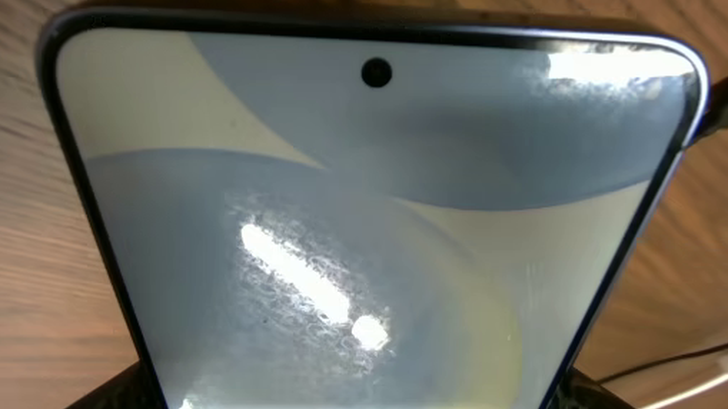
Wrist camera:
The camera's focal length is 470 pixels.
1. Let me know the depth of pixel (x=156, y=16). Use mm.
Its depth is about 51 mm.
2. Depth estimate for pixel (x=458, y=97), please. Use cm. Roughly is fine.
Maybe 5 cm.
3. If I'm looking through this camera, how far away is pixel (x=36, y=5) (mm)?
Depth: 91 mm.
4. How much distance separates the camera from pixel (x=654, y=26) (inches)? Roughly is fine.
That's 5 in.
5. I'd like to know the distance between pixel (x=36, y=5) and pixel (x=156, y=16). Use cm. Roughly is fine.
Estimated: 6 cm.
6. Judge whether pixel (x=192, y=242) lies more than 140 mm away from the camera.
Nope.
